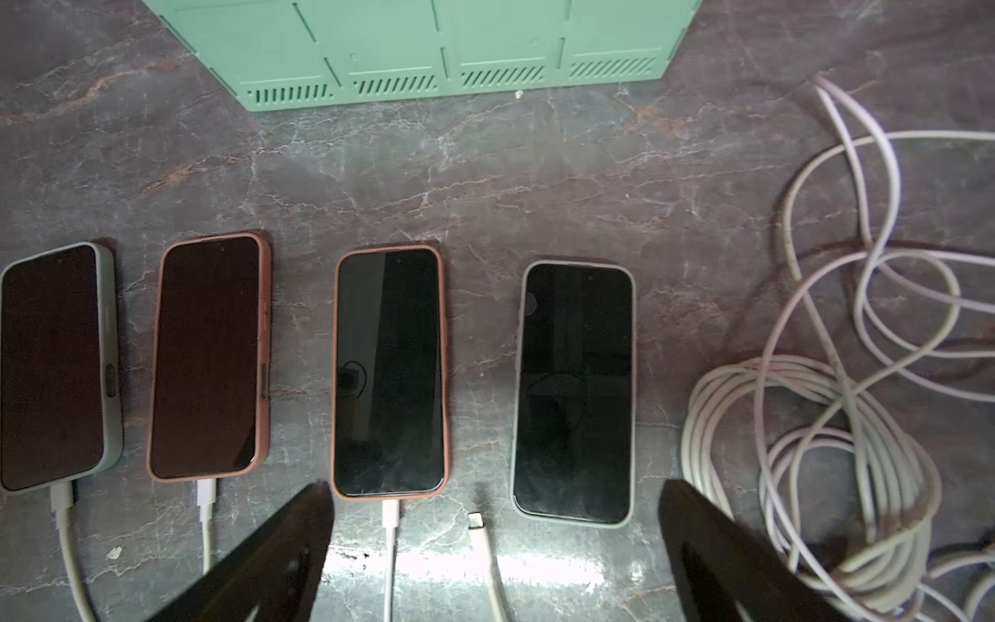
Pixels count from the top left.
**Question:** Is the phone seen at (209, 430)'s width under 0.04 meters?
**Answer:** No

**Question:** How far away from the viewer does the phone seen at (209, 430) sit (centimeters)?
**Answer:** Around 22 centimeters

